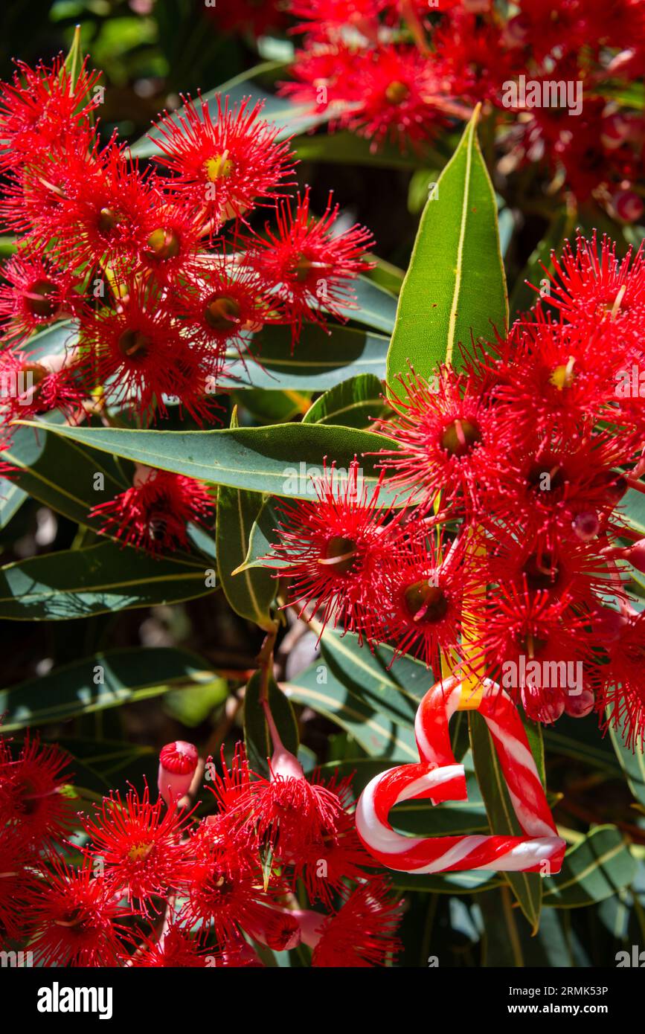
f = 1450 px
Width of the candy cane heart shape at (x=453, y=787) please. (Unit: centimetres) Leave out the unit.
4.8
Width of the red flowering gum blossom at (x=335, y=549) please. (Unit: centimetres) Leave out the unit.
4.1
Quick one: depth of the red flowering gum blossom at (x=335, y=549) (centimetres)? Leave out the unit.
37.4
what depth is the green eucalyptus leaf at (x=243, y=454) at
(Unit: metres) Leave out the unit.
0.371
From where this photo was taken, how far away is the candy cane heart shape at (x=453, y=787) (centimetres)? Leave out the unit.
36.9
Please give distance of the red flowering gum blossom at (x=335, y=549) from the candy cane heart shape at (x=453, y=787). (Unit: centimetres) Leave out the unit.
6.8
